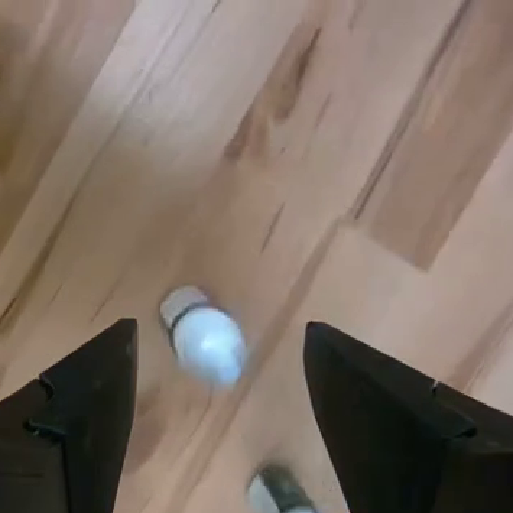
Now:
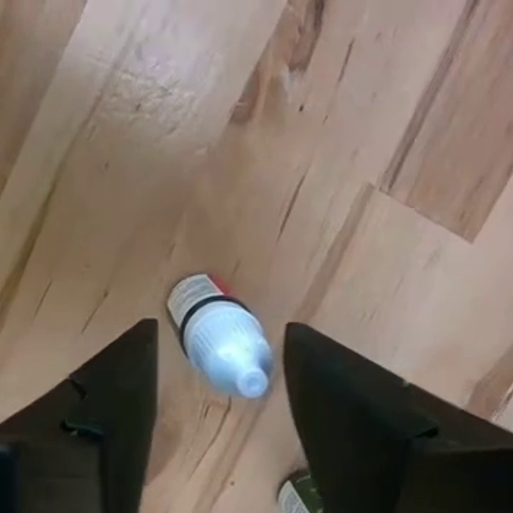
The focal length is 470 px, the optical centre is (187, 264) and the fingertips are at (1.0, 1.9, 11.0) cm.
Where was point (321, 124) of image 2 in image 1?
[299, 164]
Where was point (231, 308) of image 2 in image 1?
[217, 313]
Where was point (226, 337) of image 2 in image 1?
[211, 336]
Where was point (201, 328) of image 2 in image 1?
[191, 328]
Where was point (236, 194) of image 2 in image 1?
[226, 218]
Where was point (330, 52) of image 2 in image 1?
[308, 106]
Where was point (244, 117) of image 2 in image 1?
[236, 154]
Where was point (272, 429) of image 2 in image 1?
[245, 426]
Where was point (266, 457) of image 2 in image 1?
[239, 451]
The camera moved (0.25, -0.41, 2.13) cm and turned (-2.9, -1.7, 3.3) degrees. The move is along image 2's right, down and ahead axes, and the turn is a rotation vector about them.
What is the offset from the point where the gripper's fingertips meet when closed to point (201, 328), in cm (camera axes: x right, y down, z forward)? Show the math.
In image 1: (191, 328)
Lens distortion: small
Without the rotation = (191, 328) rotated by (2.9, 1.7, -3.3) degrees = (208, 303)
Shift in y = 303 - 328 = -25 px
Pixels from centre = 303 - 264 = 39 px
Depth = (focal length * move down - pixels from centre * move ahead) / shift = (470 * (-0.41) - 39 * 2.13) / (-25) = (-192.7 - 83.07) / (-25) = -275.77 / (-25) = 11.0 cm
Right of the camera = (x - centre x) * depth / focal length = (201 - 187) * 11.0 / 470 = 0.3 cm
Down from the camera = (y - centre y) * depth / focal length = (328 - 264) * 11.0 / 470 = 1.5 cm
From the fingertips = (right, down, depth) - fingertips = (0.3, 1.5, 11.0) - (1.0, 1.9, 11.0) = (-0.7, -0.4, 0.0) cm
Would closing now pinch that exact spot? yes
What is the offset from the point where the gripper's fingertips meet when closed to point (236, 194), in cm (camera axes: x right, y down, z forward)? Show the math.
In image 1: (226, 218)
Lens distortion: small
Without the rotation = (226, 218) rotated by (2.9, 1.7, -3.3) degrees = (237, 191)
Shift in y = 191 - 194 = -3 px, too small to triangulate
Depth by eye ~ 12.9 cm
Right of the camera = (x - centre x) * depth / focal length = (236 - 187) * 12.9 / 470 = 1.3 cm
Down from the camera = (y - centre y) * depth / focal length = (194 - 264) * 12.9 / 470 = -1.9 cm
From the fingertips = (right, down, depth) - fingertips = (1.3, -1.9, 12.9) - (1.0, 1.9, 11.0) = (0.3, -3.8, 1.9) cm
Would closing now pinch that exact spot? no
